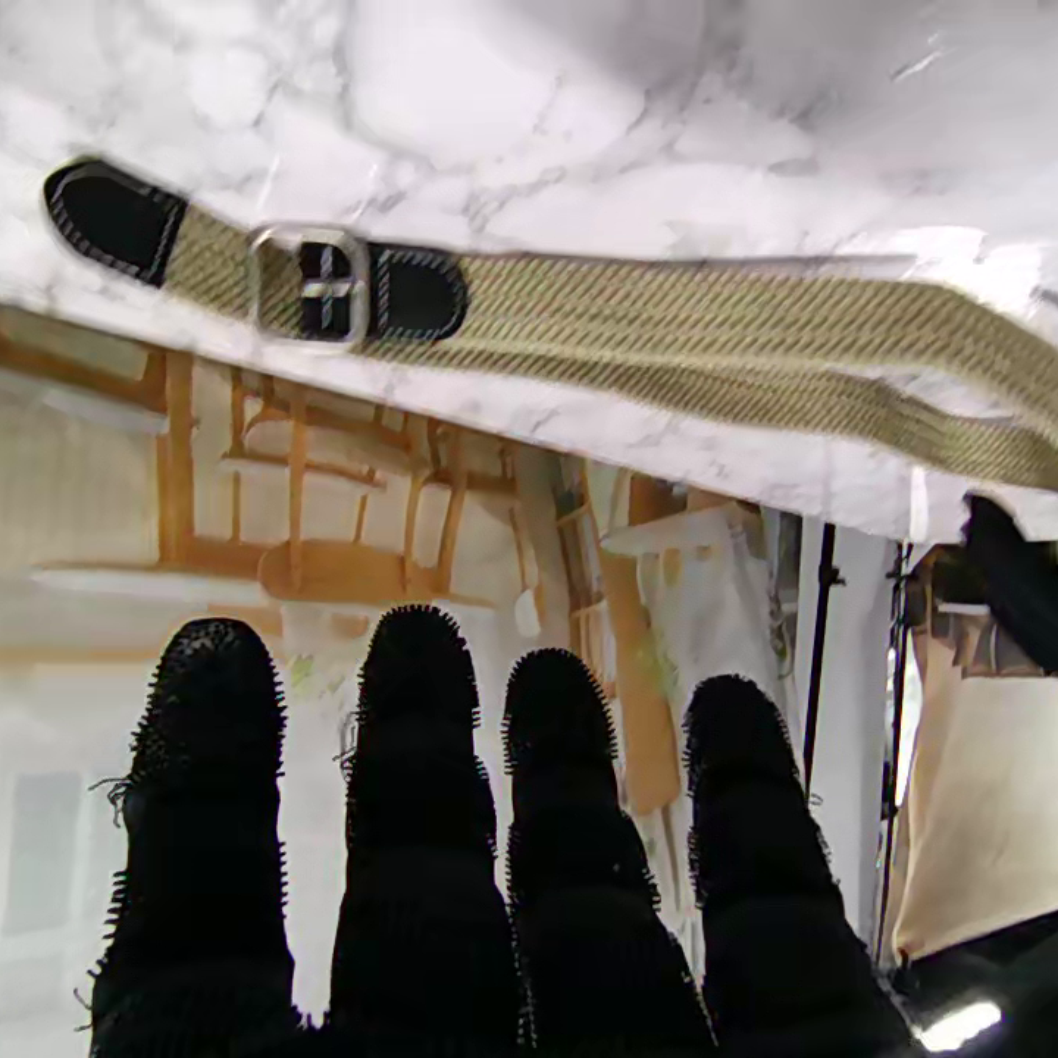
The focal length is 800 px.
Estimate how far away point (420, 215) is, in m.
0.27
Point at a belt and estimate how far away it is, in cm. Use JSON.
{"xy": [714, 343], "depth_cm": 29.5}
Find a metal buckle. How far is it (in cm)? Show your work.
Location: (329, 288)
Endpoints: (249, 285), (369, 285)
Apparent size = 369 − 249 = 120 px
Actual size ≈ 4.5 cm
Distance from the camera = focal length × actual size / apparent size = 800 × 4.5 / 120 = 30.0 cm
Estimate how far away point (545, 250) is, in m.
0.29
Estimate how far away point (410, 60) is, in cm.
19.2
